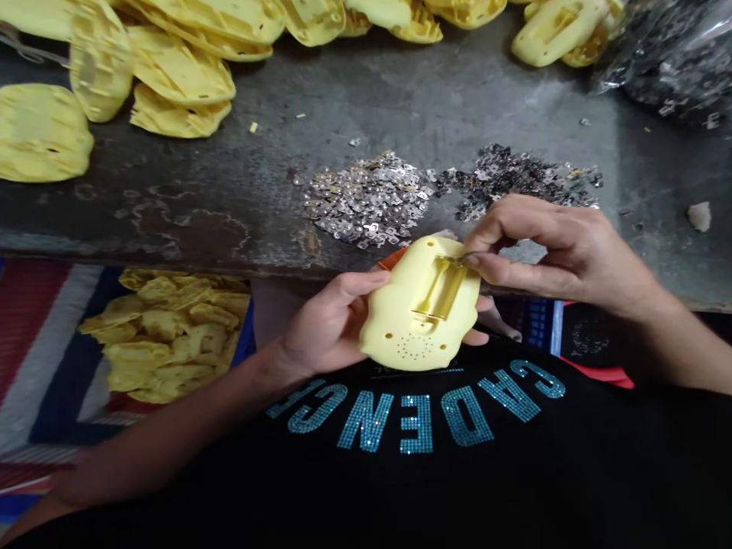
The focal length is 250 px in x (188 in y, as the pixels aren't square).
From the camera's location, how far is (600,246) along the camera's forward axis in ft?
0.323

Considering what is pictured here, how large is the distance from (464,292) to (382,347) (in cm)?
7.0

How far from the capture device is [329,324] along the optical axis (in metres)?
0.170

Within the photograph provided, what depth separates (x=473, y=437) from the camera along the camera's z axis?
0.417 ft

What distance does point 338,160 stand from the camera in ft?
0.889

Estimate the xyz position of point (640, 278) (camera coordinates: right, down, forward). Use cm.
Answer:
(15.2, 0.3, 10.4)

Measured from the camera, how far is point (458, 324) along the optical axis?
6.13 inches

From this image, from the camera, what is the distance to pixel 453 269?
0.552ft

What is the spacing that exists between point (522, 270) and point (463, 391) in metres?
0.108

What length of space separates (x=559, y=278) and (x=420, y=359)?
0.344ft

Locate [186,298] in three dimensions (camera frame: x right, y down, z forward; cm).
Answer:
(-44.8, 8.3, 79.7)

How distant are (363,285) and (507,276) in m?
0.086

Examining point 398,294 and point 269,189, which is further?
point 269,189

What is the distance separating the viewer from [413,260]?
158 mm

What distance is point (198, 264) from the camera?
0.281 metres

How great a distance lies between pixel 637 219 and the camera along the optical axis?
0.219 meters

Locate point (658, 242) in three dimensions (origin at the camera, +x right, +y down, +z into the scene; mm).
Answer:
(341, -51, 212)

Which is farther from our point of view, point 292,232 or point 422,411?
point 292,232

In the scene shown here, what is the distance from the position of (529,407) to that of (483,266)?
0.113m

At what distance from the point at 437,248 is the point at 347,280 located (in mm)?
63
